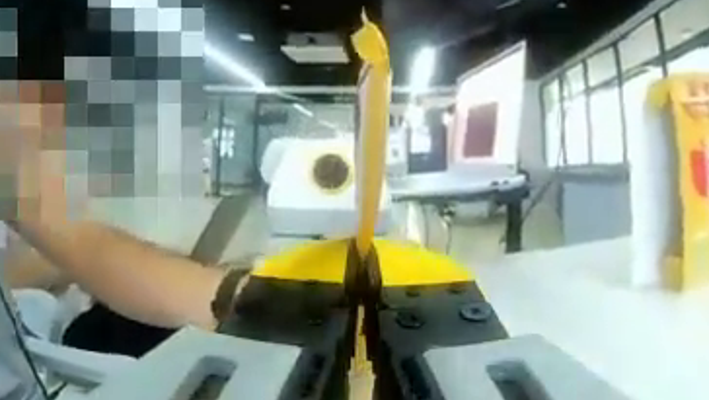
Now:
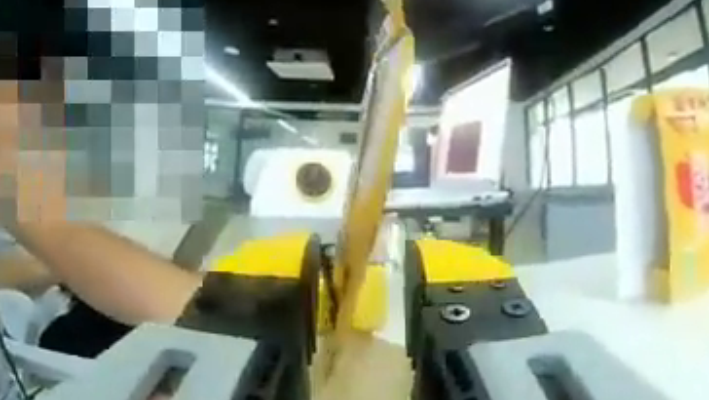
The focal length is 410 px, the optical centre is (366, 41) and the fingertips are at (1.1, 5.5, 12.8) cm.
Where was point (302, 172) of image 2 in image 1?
[320, 164]
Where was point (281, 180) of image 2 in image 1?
[299, 171]
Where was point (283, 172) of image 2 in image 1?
[300, 163]
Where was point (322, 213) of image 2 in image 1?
[340, 205]
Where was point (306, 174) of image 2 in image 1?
[324, 166]
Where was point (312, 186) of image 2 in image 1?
[329, 178]
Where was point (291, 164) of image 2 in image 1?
[308, 156]
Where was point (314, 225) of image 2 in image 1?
[333, 217]
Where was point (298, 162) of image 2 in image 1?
[316, 154]
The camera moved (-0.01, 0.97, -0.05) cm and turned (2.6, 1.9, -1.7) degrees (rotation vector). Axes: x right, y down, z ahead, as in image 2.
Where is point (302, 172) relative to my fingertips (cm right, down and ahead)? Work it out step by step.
In image 1: (320, 164)
Lens distortion: too large to triangulate
Estimated depth: about 26.0 cm
Right of the camera: about -4.2 cm
Down from the camera: about 8.7 cm
Offset = (right, down, depth) - fingertips = (-4.2, 8.7, 26.0) - (1.1, 5.5, 12.8) = (-5.3, 3.2, 13.2) cm
Would closing now pinch that exact spot? no
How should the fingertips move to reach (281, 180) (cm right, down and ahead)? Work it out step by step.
In image 1: (299, 171)
Lens distortion: too large to triangulate
Estimated depth: about 25.8 cm
Right of the camera: about -5.7 cm
Down from the camera: about 9.3 cm
Offset = (right, down, depth) - fingertips = (-5.7, 9.3, 25.8) - (1.1, 5.5, 12.8) = (-6.8, 3.8, 13.0) cm
Would closing now pinch that exact spot? no
